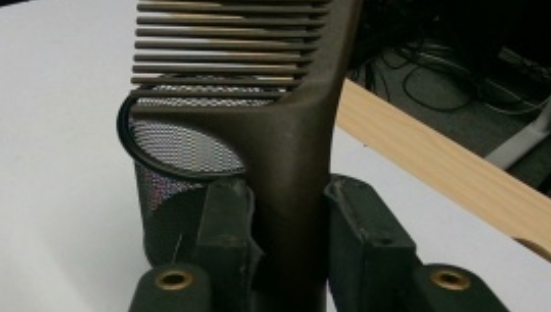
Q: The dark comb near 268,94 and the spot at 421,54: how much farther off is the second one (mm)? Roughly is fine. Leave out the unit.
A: 1772
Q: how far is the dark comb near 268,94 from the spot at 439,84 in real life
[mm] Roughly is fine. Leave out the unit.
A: 1743
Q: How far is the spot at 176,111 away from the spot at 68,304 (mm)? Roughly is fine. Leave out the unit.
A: 206
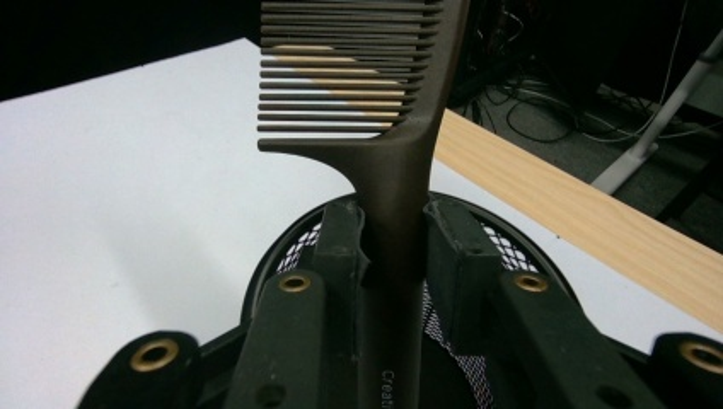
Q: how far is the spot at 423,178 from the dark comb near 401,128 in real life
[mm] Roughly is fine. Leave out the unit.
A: 13
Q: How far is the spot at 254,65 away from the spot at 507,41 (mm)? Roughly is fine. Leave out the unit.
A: 1528
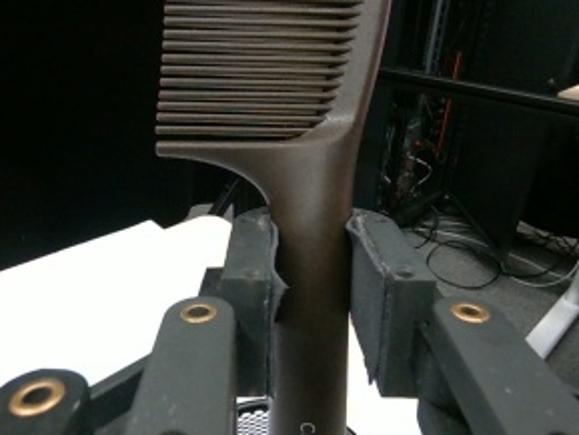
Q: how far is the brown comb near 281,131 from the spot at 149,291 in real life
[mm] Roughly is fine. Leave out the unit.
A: 383
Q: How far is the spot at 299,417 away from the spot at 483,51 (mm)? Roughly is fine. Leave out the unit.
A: 1860
